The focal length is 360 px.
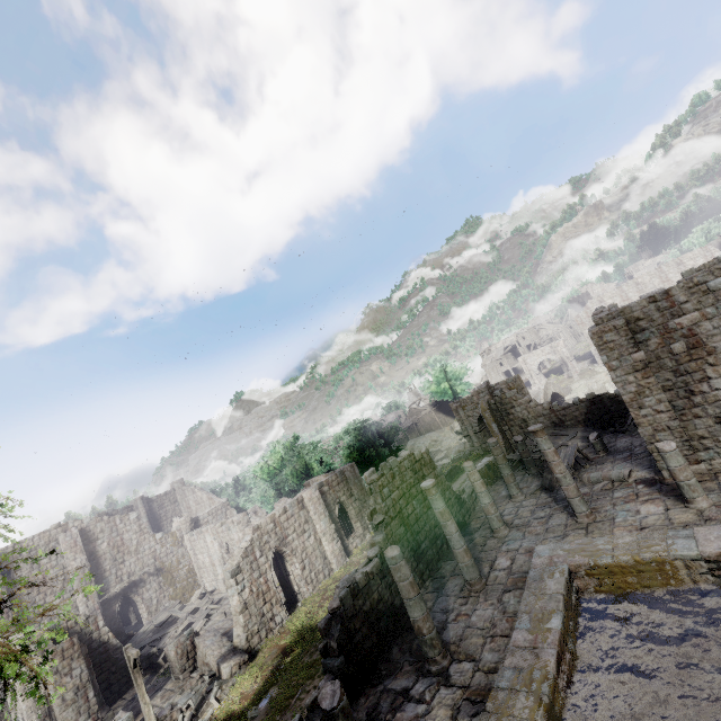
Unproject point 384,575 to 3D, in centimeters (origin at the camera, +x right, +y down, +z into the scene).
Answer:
(90, 798, 1340)

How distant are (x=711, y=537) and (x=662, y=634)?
319 centimetres

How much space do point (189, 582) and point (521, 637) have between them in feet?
123

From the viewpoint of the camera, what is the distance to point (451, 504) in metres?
18.4

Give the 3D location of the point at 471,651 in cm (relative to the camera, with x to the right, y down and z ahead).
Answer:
(317, 833, 1031)

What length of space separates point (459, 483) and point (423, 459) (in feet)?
50.1

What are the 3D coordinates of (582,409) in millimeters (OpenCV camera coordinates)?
(14976, 3299, 24266)

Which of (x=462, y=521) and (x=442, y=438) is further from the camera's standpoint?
(x=442, y=438)

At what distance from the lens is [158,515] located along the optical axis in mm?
45156

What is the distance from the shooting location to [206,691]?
57.1ft

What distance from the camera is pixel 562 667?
877 cm

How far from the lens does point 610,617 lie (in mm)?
9586

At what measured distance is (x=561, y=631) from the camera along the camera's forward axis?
30.6 feet

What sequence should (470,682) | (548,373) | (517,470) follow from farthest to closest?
(548,373) → (517,470) → (470,682)

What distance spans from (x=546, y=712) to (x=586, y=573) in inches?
190

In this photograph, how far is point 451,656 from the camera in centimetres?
1048

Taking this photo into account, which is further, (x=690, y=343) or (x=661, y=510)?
(x=690, y=343)

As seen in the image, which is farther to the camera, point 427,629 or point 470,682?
point 427,629

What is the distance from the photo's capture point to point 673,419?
13812 mm

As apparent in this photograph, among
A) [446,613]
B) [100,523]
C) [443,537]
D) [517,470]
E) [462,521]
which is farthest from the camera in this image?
[100,523]

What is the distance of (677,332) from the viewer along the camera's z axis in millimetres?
13602

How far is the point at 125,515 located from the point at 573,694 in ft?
129

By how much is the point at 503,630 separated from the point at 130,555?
36338 mm
